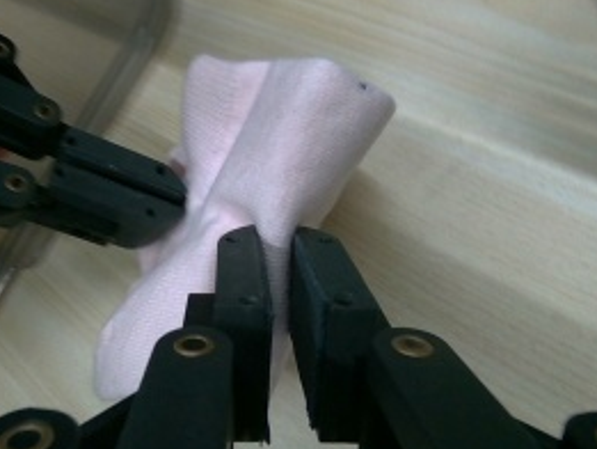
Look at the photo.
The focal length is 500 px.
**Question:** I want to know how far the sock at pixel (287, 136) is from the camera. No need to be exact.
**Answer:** Roughly 10 centimeters from the viewpoint.

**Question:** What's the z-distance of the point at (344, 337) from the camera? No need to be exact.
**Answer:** That's 7 centimeters.

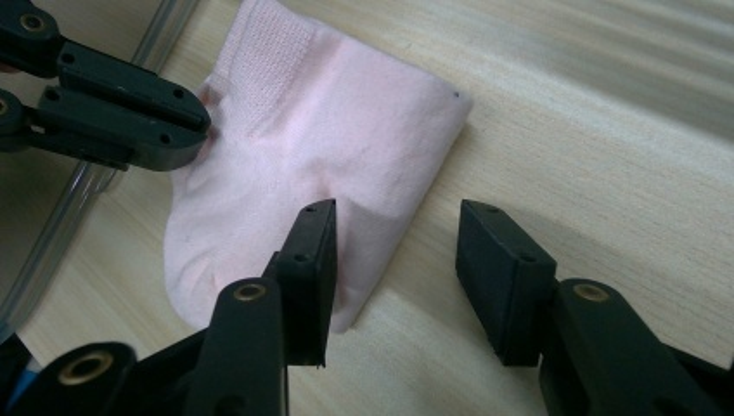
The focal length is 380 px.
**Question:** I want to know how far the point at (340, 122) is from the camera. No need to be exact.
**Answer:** Roughly 10 centimeters from the viewpoint.

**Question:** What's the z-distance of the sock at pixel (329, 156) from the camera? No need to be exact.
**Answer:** That's 9 centimeters.

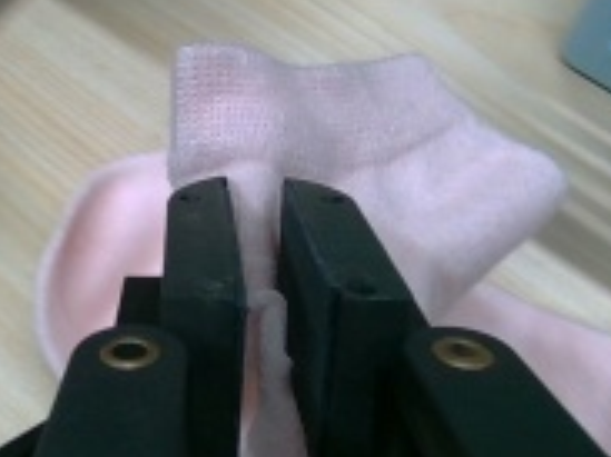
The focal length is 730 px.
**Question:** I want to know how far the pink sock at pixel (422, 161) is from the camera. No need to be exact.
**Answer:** Roughly 15 centimeters from the viewpoint.

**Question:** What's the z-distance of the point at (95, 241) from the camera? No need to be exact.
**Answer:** That's 18 centimeters.

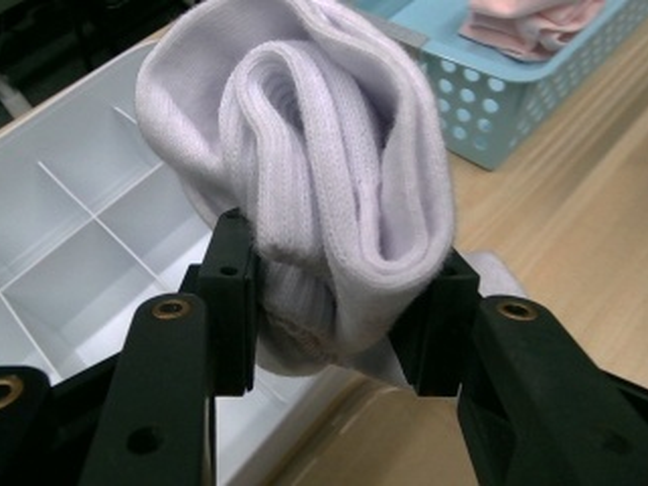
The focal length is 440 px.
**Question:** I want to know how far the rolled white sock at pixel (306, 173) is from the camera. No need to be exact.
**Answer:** Roughly 8 centimeters from the viewpoint.

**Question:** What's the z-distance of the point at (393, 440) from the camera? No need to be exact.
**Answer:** That's 22 centimeters.

